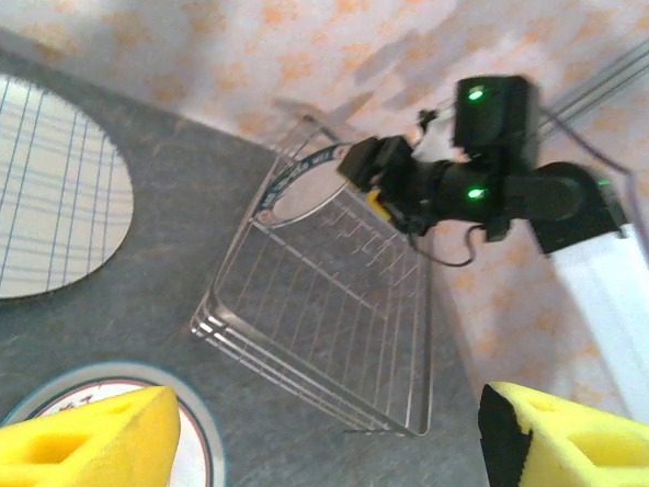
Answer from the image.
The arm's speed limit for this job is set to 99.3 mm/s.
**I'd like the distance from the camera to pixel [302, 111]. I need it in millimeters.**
roughly 707 mm

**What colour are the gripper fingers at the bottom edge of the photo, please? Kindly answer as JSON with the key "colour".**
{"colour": "yellow"}

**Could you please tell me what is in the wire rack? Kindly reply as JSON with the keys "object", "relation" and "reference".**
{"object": "plate", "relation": "in", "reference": "wire rack"}

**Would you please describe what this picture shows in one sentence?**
A black robot gripper is at a plate in a metal wire rack on a grey surface, with more plates to the left and a floral-patterned background behind.

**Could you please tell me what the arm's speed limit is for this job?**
99.3 mm/s

